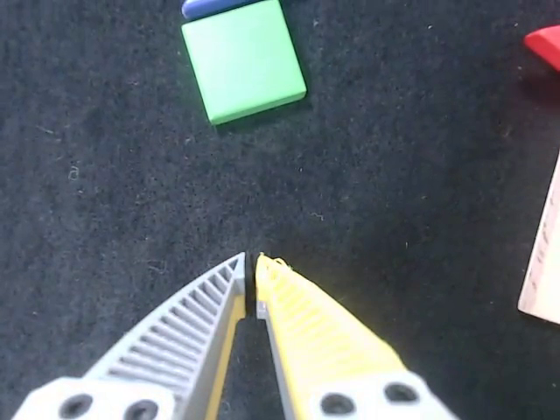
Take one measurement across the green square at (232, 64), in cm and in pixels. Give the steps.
Real size ≈ 3.9 cm
Opposite edges: (195, 76), (293, 46)
Apparent size = sqrt((293 - 195)^2 + (76 - 46)^2) = 102 px
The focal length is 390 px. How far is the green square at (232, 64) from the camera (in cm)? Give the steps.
Depth = focal length * real size / apparent size = 390 * 3.9 / 102 = 14.9 cm
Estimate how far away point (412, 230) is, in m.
0.154
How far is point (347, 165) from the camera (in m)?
0.157
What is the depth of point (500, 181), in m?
0.154
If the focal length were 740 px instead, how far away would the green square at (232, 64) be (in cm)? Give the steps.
Depth = focal length * real size / apparent size = 740 * 3.9 / 102 = 28.3 cm
